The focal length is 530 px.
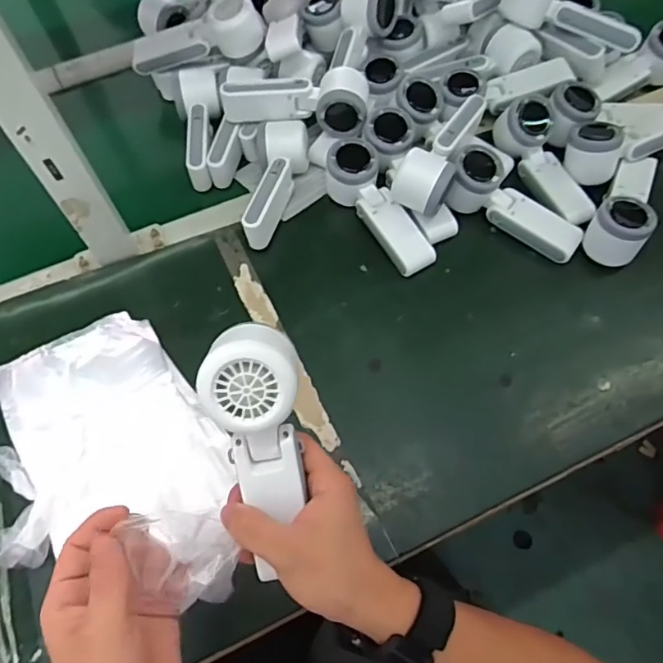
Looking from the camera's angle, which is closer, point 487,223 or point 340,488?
point 340,488

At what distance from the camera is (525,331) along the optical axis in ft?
1.814

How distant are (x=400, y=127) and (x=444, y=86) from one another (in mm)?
89

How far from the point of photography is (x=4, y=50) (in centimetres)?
39.8

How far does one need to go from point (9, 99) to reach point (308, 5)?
43.8 cm

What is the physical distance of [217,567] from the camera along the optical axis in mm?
329

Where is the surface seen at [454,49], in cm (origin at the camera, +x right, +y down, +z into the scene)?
(16.2, -36.0, 71.0)

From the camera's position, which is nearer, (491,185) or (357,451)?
(357,451)

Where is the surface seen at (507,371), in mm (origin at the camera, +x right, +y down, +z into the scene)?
(180, 43, 533)

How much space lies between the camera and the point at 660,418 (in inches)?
19.56

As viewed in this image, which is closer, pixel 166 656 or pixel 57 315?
pixel 166 656

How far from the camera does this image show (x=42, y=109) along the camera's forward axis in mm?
442

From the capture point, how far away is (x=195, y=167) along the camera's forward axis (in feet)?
2.075

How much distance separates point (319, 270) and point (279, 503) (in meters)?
0.316

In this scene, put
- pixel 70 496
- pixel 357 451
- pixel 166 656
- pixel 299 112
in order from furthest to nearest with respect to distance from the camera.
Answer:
pixel 299 112
pixel 357 451
pixel 70 496
pixel 166 656

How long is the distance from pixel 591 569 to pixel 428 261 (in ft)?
2.964

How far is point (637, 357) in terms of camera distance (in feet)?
1.701

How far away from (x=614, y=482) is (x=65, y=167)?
1.194 m

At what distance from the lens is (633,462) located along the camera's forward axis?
1.157 m

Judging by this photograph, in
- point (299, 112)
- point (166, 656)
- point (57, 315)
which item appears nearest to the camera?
point (166, 656)

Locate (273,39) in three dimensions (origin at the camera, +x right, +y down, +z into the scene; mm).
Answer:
(-67, -343, 661)

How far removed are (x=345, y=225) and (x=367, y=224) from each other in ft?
0.108

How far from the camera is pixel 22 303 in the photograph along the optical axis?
0.560 meters
